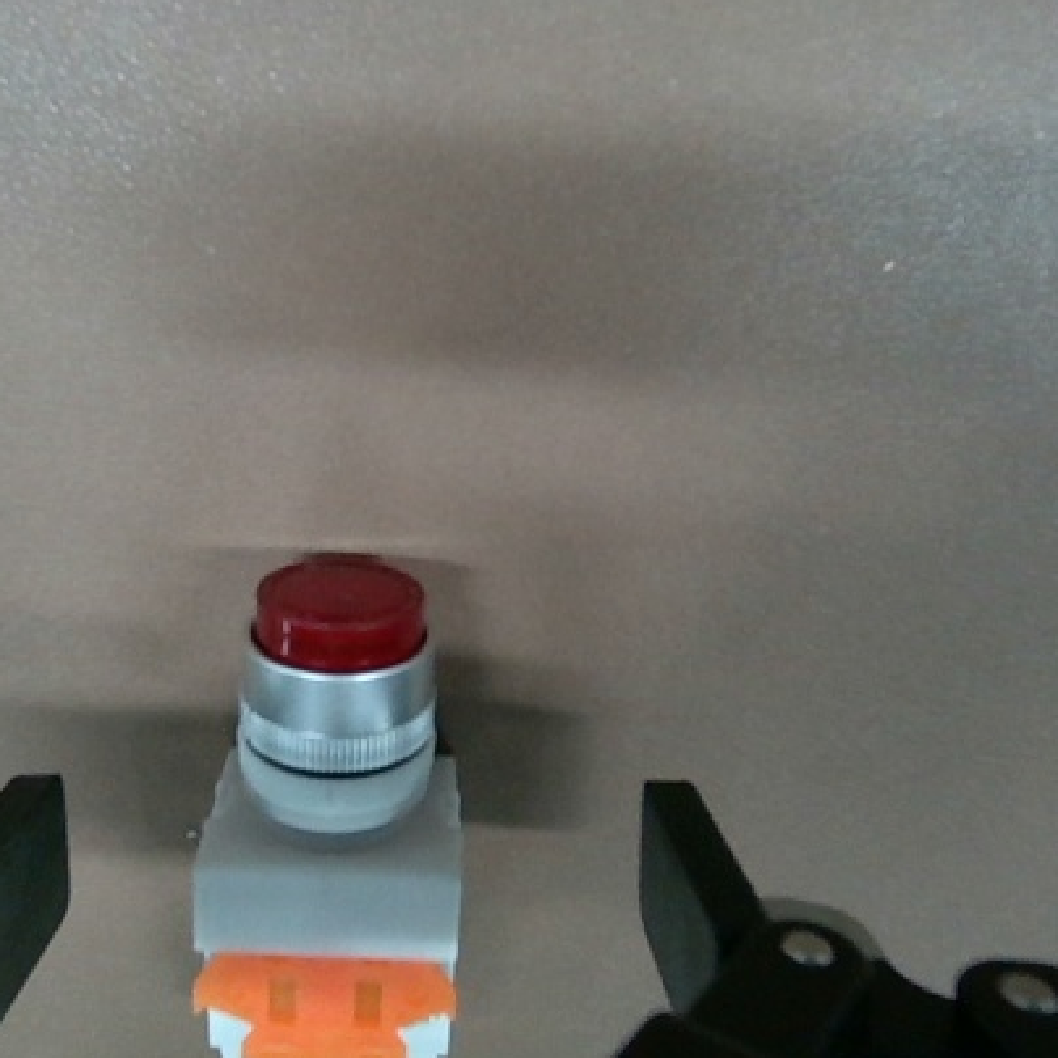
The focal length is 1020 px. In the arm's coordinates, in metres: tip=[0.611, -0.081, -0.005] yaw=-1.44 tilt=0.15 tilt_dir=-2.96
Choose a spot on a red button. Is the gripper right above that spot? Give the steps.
Red button: at (333, 800)
Spot straight below the gripper: (353, 840)
Error right in the picture ≈ 0.000 m
Error up in the picture ≈ 0.022 m
Picture right, in the arm's axes = (cos(yaw), sin(yaw)) = (cos(-1.44), sin(-1.44)) = (0.130, -0.991)
Picture up, in the arm's axes = (-sin(yaw), cos(yaw)) = (0.991, 0.130)
Move = error right × picture right + error up × picture up = 0.000 × (0.130, -0.991) + 0.022 × (0.991, 0.130) = (0.022, 0.003) m
Target = tip + move = (0.611, -0.081) + (0.022, 0.003) = (0.633, -0.078) m
Length of the move = √(0.022² + 0.003²) = 0.022 m
Lined up (within 0.02 m)? 0.022 ≥ 0.02, so no
